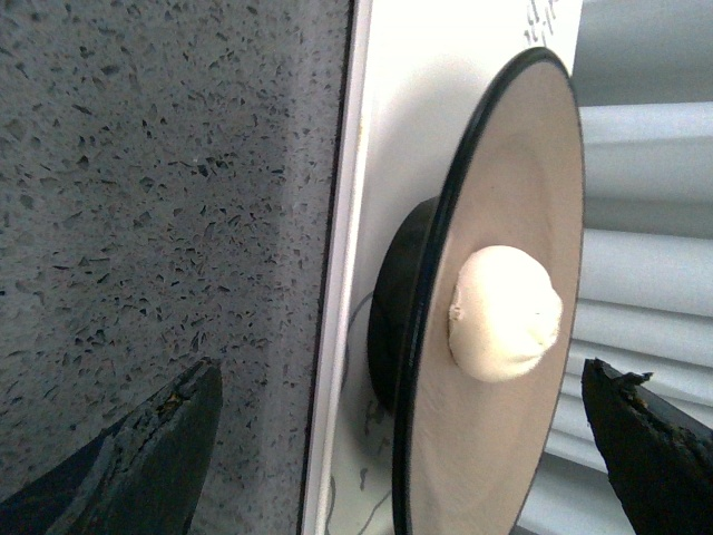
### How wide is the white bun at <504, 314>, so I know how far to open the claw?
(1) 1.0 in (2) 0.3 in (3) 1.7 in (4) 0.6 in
3

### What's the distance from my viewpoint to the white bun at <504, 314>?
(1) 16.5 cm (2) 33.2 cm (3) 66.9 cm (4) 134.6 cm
1

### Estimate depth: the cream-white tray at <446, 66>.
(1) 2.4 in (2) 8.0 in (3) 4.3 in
2

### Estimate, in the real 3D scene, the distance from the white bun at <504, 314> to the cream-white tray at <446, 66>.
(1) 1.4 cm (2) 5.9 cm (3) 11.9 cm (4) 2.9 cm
3

